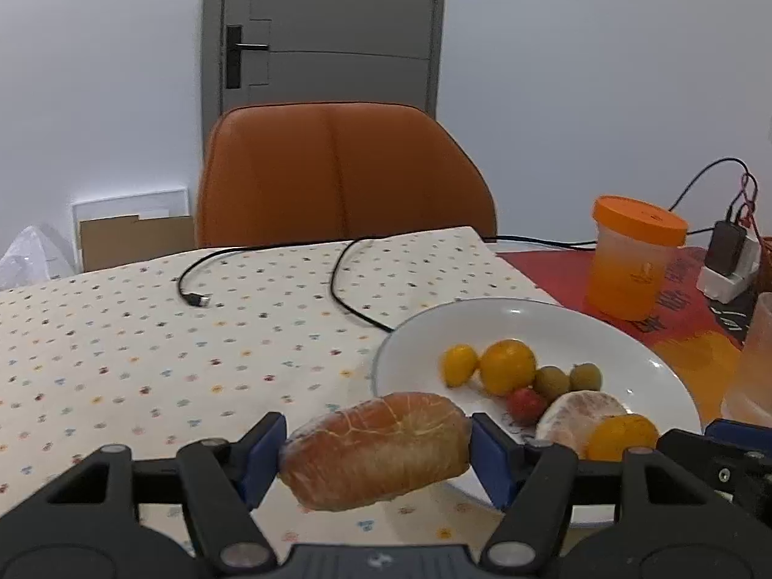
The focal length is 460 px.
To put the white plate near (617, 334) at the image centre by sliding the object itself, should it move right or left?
Left.
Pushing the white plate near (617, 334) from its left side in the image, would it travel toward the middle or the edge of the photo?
The edge.
